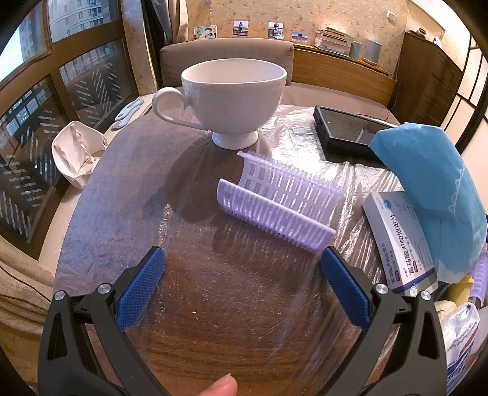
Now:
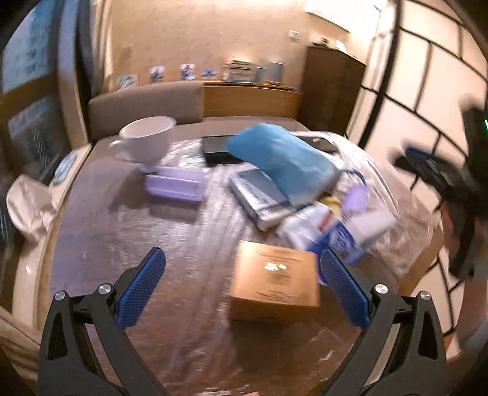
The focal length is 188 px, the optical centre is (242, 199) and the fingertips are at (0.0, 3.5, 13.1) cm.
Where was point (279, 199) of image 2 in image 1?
[428, 265]
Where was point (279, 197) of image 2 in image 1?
[428, 262]
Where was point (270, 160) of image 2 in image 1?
[445, 200]
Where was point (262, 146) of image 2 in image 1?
[439, 171]
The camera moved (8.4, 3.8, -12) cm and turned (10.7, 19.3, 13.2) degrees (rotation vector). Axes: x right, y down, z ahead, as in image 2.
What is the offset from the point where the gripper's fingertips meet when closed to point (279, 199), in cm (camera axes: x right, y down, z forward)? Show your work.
Same point in image 1: (428, 265)
Lens distortion: too large to triangulate
Estimated depth ≈ 23.1 cm
Right of the camera ≈ 4.7 cm
Down from the camera ≈ -0.1 cm
From the fingertips = (right, down, depth) - fingertips = (4.7, -0.1, 23.1) - (0.0, 3.5, 13.1) = (4.7, -3.6, 10.0) cm
Would the fingertips close on that exact spot? no
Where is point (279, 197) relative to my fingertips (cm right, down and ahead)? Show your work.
Same point in image 1: (428, 262)
Lens distortion: too large to triangulate
Estimated depth ≈ 23.2 cm
Right of the camera = (x - centre x) · depth / focal length = (279 - 242) · 23.2 / 188 = 4.6 cm
Down from the camera = (y - centre y) · depth / focal length = (197 - 199) · 23.2 / 188 = -0.2 cm
From the fingertips = (right, down, depth) - fingertips = (4.6, -0.2, 23.2) - (0.0, 3.5, 13.1) = (4.6, -3.7, 10.1) cm
Would the fingertips close on that exact spot? no
